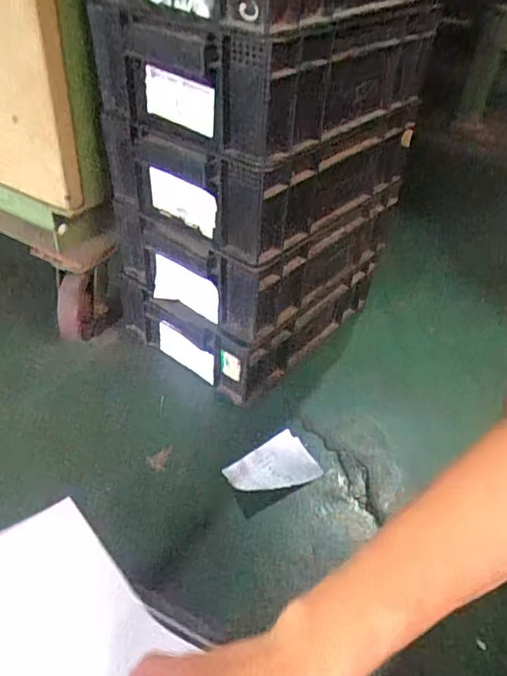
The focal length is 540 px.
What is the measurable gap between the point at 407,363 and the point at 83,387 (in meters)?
0.531

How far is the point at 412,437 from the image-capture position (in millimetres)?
764

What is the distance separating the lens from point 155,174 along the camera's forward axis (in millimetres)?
593

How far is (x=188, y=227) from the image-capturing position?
625mm

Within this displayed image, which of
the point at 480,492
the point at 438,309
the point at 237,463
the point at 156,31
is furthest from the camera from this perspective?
the point at 438,309

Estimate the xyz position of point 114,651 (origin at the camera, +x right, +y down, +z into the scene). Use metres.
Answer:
(-0.090, 0.202, 0.348)

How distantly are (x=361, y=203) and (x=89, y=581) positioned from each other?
554mm

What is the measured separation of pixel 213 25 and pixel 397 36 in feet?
0.776

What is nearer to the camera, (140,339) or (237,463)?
(237,463)

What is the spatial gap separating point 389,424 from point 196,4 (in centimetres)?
57.2

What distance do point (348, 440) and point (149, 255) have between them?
35.5 centimetres

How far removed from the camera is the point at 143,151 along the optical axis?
584mm

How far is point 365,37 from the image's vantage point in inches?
21.51

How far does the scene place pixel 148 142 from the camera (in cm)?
58.1

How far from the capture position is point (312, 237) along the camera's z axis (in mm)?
633

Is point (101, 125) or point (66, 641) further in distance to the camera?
point (101, 125)

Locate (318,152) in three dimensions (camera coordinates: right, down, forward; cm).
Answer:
(6.8, -19.4, 56.5)

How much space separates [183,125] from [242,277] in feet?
0.552

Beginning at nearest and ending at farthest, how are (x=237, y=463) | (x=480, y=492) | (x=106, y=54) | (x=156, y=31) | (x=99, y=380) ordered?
(x=480, y=492)
(x=156, y=31)
(x=106, y=54)
(x=237, y=463)
(x=99, y=380)

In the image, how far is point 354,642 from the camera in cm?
28.4

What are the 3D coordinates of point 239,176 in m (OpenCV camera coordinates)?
(-0.014, -0.157, 0.525)

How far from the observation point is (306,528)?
0.606m
